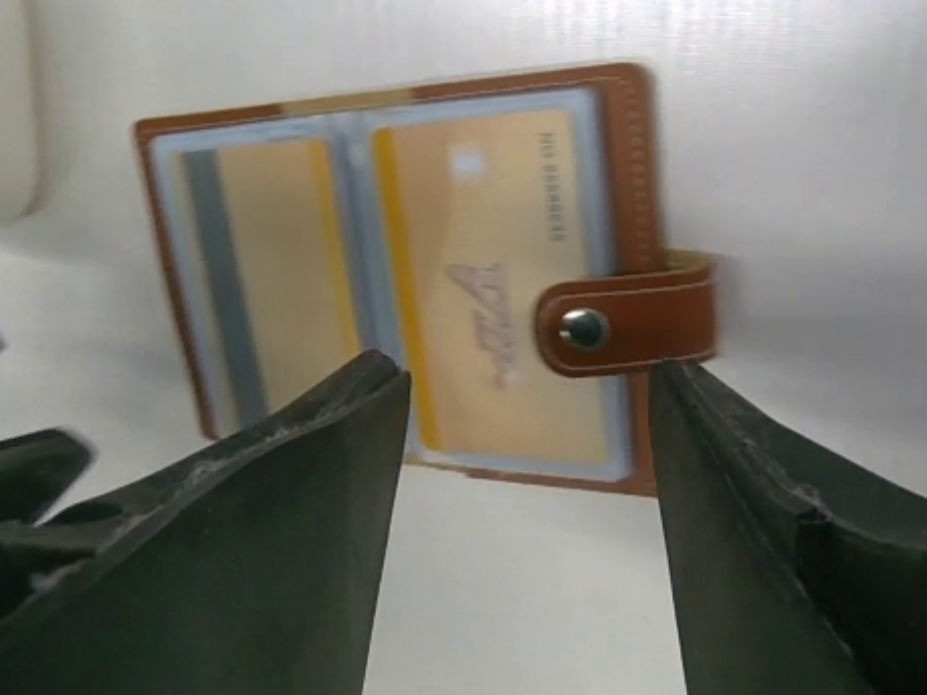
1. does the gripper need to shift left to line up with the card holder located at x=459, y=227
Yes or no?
Yes.
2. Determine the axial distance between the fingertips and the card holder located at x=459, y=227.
Looking down the gripper's axis, the fingertips are behind the card holder located at x=459, y=227 by 2.2 in.
